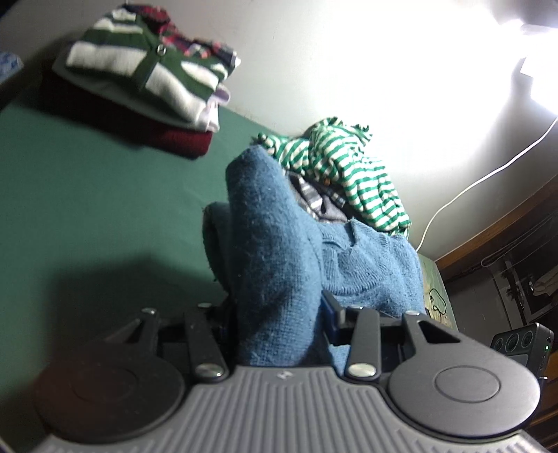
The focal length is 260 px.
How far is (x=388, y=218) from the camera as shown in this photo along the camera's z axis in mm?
505

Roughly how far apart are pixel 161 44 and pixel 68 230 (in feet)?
0.748

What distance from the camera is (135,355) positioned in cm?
6.2

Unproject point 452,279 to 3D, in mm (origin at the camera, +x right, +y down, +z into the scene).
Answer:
(1087, 318, 1446)

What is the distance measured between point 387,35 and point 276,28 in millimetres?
228

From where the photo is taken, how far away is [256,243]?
0.103 meters

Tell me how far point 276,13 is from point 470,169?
2.596ft

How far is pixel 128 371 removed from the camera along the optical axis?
5.5 cm

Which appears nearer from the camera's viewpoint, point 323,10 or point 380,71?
point 323,10

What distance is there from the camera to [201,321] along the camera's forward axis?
0.086 meters

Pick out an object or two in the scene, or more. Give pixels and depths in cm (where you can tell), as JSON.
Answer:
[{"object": "white cable", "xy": [489, 175]}, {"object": "green bench", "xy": [87, 195], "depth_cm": 21.4}, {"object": "blue sweater", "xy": [276, 265], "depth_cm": 9.9}]

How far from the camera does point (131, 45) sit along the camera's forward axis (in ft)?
0.633

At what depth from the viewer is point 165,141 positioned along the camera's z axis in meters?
0.304

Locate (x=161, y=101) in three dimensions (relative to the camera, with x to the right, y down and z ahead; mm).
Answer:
(-145, -150, 247)

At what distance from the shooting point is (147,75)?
0.216 metres

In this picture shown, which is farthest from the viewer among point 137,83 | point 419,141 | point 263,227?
point 419,141

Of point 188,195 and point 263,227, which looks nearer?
point 263,227

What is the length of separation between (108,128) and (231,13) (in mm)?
290
